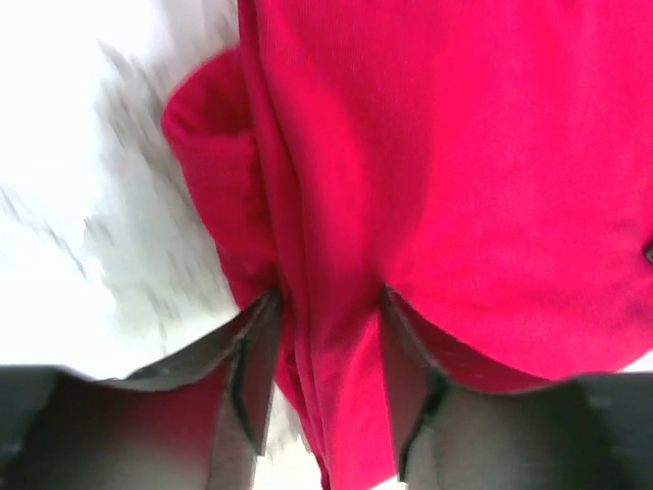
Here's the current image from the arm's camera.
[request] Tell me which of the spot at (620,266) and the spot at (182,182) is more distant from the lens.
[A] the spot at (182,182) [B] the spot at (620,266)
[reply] B
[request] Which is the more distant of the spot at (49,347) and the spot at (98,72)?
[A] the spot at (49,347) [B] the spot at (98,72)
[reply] A
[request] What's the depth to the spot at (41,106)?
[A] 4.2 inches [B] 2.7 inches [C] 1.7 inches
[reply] A
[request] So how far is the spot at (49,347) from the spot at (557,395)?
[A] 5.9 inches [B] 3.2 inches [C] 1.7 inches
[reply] A
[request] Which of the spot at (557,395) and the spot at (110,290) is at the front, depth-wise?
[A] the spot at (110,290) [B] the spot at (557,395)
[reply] B
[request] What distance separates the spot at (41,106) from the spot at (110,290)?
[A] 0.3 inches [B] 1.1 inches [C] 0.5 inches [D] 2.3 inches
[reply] D
